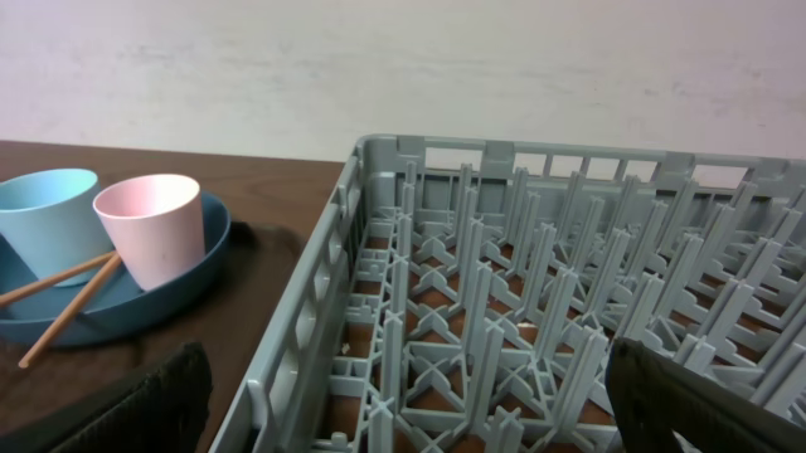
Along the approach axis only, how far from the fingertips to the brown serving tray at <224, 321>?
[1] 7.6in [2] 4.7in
1
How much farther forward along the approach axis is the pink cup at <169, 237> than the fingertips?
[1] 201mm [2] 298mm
1
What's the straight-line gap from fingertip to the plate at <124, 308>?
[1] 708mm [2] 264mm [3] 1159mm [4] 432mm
2
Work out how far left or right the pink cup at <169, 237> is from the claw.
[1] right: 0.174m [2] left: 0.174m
2
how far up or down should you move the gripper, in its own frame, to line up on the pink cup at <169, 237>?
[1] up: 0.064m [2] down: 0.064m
2
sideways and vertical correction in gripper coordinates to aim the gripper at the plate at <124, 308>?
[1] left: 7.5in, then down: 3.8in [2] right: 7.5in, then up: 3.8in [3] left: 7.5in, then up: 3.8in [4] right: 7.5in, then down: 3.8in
1
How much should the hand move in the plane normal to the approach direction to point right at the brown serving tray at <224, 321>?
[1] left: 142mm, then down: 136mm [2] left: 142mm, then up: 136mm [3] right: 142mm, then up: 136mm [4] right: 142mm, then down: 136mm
1
